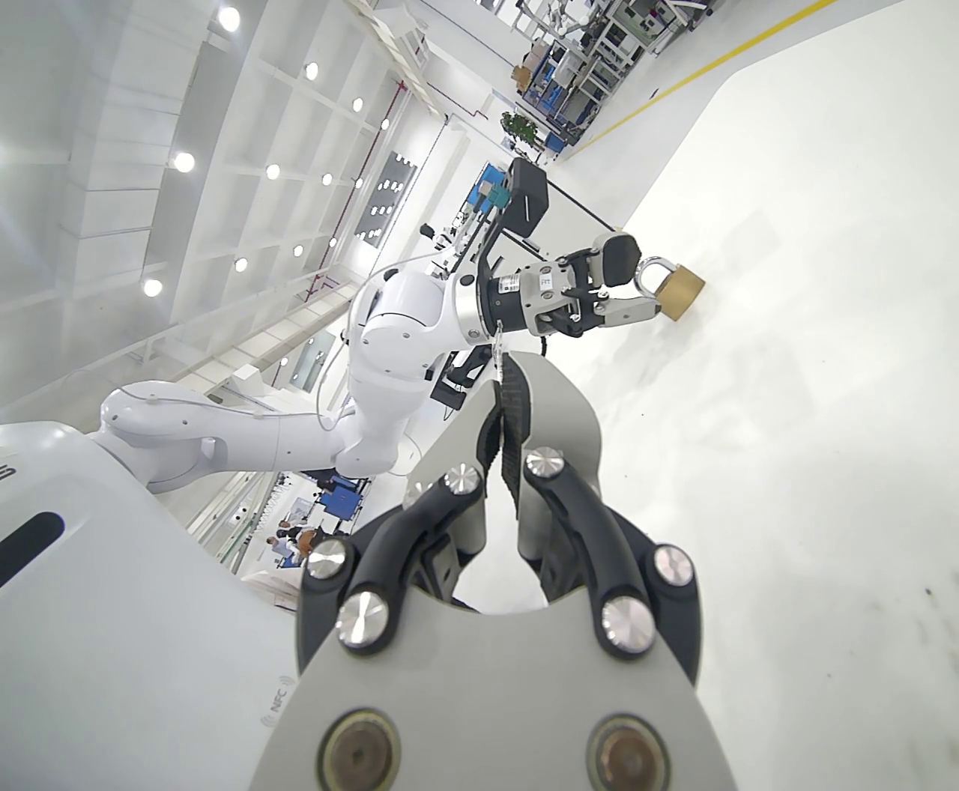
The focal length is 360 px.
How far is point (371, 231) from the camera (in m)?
5.71
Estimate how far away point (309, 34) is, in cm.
339.9
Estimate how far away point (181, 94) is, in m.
2.60
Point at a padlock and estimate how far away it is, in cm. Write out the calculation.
Pixel: (680, 287)
Edge pixels: (654, 298), (678, 265)
Apparent size = sqrt((678 - 654)^2 + (298 - 265)^2) = 41 px
Actual size: about 3.6 cm
Distance from the camera = focal length * actual size / apparent size = 360 * 3.6 / 41 = 31.6 cm
